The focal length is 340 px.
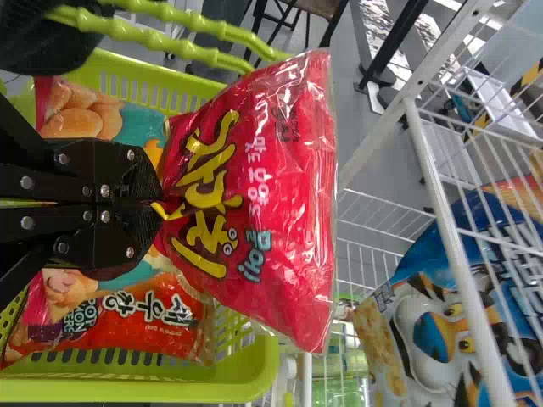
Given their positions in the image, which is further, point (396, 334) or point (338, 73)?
point (338, 73)

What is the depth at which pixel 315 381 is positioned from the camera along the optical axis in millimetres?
655

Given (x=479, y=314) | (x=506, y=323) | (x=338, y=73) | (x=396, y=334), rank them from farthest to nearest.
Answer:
(x=338, y=73) > (x=396, y=334) > (x=506, y=323) > (x=479, y=314)

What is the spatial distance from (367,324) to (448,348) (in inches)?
4.76

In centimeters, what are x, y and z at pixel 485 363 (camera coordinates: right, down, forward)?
(12.2, 9.4, 19.2)

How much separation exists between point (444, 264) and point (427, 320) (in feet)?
0.231

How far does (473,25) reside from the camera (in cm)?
31.6

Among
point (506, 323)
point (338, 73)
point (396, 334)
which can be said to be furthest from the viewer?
point (338, 73)

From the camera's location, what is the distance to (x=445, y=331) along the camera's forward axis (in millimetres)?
370

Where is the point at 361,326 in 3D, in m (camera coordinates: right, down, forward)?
(0.123, 0.180, 0.480)

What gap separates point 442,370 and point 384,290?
123mm

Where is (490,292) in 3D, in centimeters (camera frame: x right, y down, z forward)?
(23.0, 9.7, 35.4)

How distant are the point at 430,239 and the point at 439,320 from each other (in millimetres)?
108

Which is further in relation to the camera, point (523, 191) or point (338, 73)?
point (338, 73)

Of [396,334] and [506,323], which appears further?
[396,334]

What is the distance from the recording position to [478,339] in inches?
7.89

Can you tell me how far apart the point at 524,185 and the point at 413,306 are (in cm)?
19.3

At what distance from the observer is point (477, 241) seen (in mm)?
379

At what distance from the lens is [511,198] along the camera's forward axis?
379 millimetres

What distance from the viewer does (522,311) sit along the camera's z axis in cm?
32.9

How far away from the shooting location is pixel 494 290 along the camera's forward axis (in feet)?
1.157

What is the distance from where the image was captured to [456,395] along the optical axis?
344mm

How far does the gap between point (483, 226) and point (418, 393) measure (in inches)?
8.03
